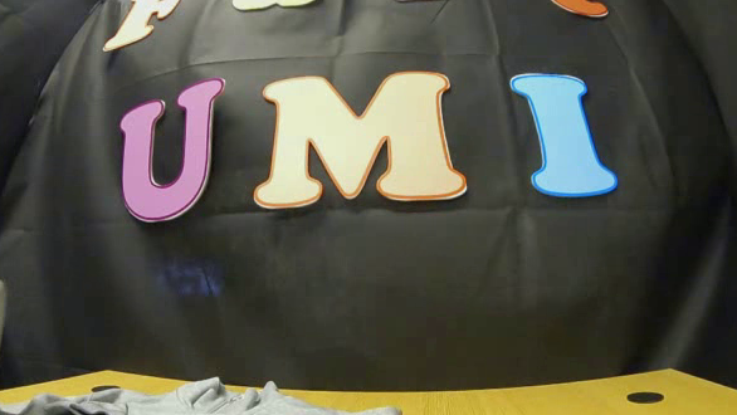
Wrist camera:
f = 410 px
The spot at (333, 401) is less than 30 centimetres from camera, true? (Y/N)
N
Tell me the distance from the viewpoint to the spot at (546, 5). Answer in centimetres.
75.3 centimetres
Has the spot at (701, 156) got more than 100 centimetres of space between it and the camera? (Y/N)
N
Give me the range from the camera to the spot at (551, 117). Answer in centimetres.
67.6 centimetres
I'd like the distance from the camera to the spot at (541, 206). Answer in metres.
0.636 metres
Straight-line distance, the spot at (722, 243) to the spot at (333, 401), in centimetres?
81.0 centimetres
